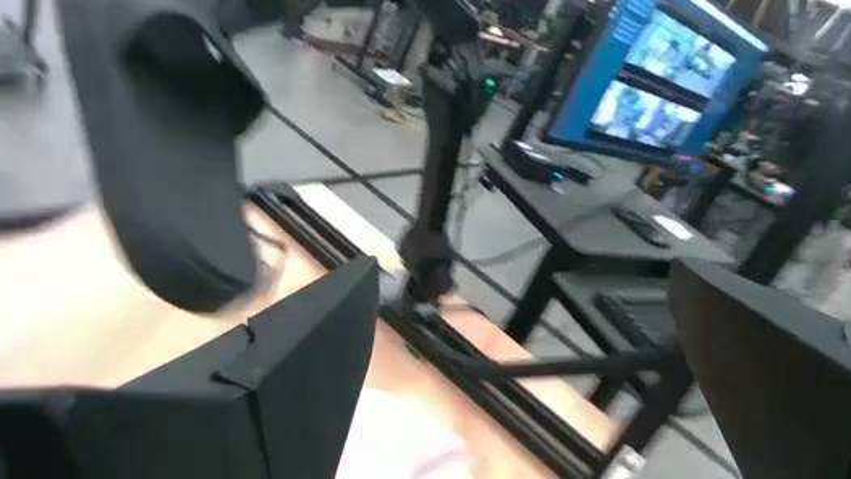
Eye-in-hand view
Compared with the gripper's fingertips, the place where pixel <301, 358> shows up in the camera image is lower.
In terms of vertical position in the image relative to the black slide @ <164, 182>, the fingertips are further down.
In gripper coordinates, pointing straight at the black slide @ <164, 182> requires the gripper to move down.
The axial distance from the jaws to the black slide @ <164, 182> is 5in.
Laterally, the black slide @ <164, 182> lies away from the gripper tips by 6in to the left.
